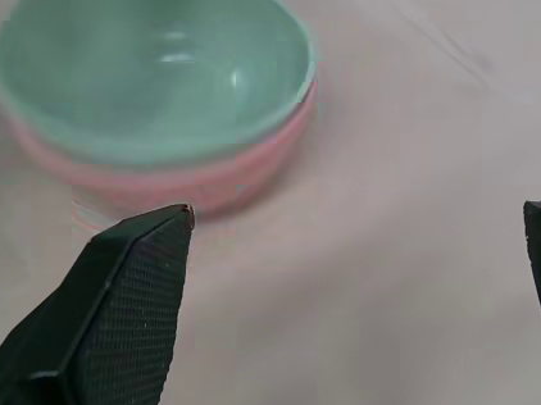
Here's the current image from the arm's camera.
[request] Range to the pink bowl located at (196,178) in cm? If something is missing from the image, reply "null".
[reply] 21.2
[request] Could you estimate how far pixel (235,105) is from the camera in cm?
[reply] 28.4
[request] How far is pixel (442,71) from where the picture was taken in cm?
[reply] 36.4
